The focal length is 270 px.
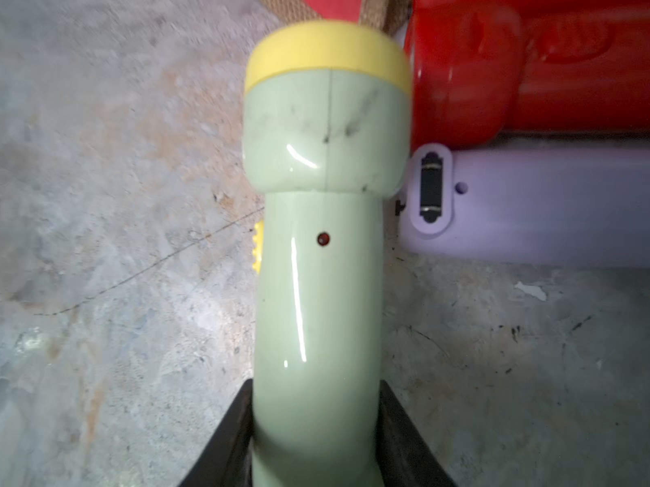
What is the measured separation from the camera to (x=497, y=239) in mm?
98

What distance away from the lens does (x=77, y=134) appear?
164 mm

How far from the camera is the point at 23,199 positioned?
0.163 metres

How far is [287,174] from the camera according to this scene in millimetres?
73

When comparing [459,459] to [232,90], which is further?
[232,90]

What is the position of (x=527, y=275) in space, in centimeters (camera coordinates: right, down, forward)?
(8.4, 1.2, 11.8)

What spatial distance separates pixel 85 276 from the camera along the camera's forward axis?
0.149 metres

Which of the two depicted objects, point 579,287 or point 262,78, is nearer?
point 262,78

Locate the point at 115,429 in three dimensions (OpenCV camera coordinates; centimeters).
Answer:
(-10.7, 8.8, 13.4)

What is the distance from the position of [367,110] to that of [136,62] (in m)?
0.176

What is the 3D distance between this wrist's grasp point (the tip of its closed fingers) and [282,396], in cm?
2.4

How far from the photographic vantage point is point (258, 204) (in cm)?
14.1

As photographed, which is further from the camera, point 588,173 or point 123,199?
point 123,199

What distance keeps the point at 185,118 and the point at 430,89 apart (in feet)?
0.434

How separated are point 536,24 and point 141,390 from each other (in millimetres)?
223

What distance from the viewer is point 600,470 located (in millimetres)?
106

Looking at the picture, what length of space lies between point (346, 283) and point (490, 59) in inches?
3.50

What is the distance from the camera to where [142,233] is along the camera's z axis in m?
0.148

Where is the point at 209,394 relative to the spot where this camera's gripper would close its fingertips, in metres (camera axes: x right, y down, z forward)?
(-0.051, 0.018, 0.034)

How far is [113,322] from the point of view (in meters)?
0.143

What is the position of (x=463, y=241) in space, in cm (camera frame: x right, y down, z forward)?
(4.9, -0.1, 10.0)

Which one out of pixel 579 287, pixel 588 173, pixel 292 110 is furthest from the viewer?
pixel 579 287

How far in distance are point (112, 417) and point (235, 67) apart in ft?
0.617

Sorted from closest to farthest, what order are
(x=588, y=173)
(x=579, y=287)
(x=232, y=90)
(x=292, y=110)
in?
1. (x=292, y=110)
2. (x=588, y=173)
3. (x=579, y=287)
4. (x=232, y=90)

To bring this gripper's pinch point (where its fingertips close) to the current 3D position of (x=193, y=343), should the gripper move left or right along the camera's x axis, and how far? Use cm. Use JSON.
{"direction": "left", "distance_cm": 6.2}

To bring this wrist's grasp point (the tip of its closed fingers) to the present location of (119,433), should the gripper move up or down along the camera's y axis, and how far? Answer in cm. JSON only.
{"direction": "down", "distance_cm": 4.0}
